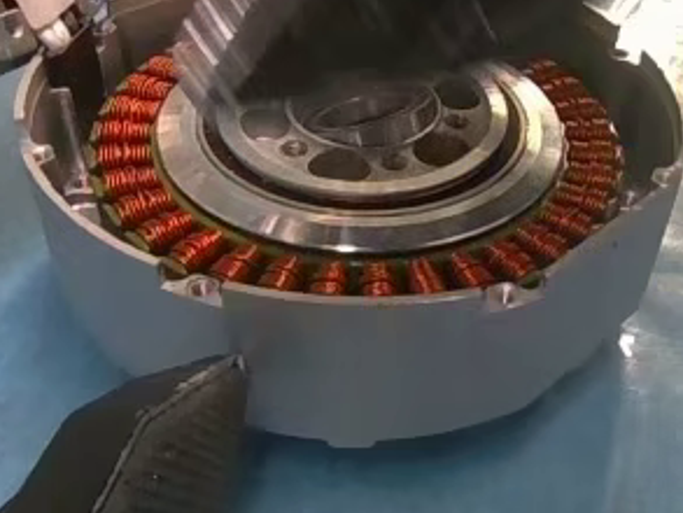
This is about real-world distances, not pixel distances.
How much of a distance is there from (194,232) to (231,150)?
0.014 meters

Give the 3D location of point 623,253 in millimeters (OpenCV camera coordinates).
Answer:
(36, 0, 111)

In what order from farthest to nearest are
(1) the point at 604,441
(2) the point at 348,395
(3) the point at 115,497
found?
(1) the point at 604,441 → (2) the point at 348,395 → (3) the point at 115,497

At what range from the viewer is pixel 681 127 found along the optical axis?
12.4cm

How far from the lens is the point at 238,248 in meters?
0.112

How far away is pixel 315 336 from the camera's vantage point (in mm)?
99

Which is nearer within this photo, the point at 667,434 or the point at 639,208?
the point at 639,208

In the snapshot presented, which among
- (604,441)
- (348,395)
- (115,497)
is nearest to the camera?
(115,497)

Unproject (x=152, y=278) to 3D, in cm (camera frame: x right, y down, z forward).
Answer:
(-2.0, 0.3, 10.2)

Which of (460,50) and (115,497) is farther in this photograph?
(460,50)

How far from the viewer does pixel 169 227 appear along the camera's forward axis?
0.373 ft

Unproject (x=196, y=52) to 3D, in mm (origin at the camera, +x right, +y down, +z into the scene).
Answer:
(-15, -22, 104)

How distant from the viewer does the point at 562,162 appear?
12.5 cm

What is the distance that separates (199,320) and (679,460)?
0.075 metres

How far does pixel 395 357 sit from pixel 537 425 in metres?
0.044

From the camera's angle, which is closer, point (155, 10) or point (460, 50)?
point (460, 50)

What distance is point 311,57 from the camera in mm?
102

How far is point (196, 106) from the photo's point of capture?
0.131 metres

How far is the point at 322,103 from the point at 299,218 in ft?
0.067

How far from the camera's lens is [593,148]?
0.129 meters

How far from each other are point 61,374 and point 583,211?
0.078 metres

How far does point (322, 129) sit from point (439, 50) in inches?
0.87

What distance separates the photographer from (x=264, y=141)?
0.404 ft
